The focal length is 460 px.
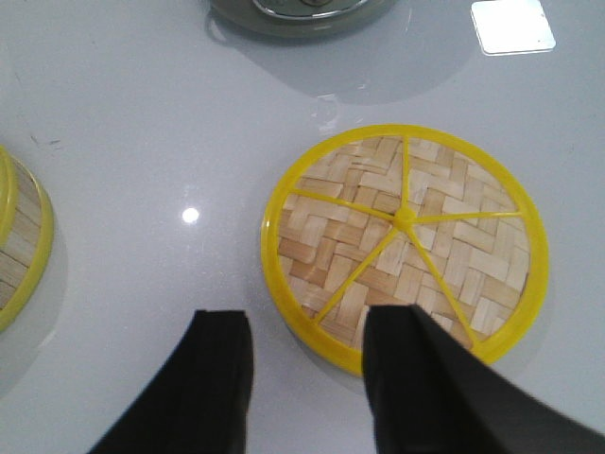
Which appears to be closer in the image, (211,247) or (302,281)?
(302,281)

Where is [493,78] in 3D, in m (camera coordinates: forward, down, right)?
(0.462, -0.135, 0.192)

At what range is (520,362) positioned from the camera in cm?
33.7

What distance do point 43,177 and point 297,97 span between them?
25.1 centimetres

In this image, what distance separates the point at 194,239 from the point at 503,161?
0.281m

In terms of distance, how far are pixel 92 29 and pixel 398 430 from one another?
1.866ft

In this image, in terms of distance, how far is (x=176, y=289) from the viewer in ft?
1.234

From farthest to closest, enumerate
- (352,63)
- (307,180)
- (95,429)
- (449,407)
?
(352,63), (307,180), (95,429), (449,407)

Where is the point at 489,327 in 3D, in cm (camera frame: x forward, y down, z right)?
(32.7, 7.8, 13.2)

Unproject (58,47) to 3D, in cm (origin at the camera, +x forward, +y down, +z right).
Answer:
(51.5, -18.4, -26.4)

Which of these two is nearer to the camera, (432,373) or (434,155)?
(432,373)

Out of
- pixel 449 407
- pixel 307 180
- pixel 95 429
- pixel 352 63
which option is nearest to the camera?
pixel 449 407

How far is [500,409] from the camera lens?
69mm

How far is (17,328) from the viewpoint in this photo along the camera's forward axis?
14.49 inches

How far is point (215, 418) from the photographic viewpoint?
73 mm

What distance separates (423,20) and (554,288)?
309mm

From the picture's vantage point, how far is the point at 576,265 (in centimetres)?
36.9

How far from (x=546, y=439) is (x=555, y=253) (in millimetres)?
356

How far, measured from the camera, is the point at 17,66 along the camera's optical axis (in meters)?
0.505

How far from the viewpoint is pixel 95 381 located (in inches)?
13.64

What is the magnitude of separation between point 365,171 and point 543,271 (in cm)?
15.2

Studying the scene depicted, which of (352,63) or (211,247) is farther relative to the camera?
(352,63)

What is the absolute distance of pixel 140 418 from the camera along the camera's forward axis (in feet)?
0.242
